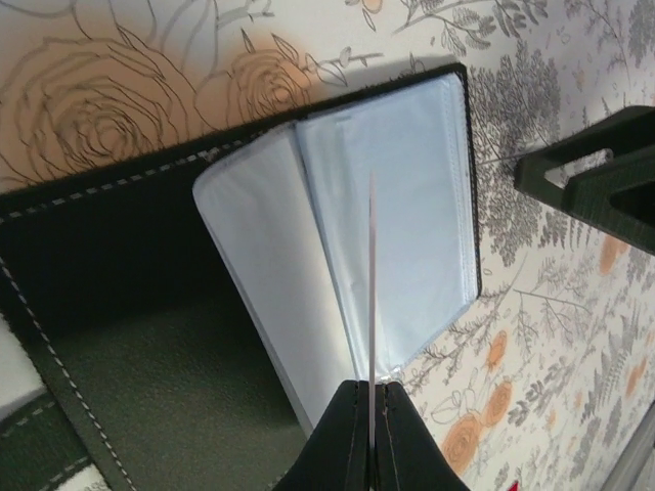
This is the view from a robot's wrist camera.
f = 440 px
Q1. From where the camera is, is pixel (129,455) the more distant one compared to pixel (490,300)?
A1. No

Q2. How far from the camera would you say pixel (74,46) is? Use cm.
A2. 9.0 cm

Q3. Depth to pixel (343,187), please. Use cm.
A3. 12.9 cm

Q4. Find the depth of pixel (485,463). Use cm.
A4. 25.6 cm

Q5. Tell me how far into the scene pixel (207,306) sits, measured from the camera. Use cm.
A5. 11.3 cm

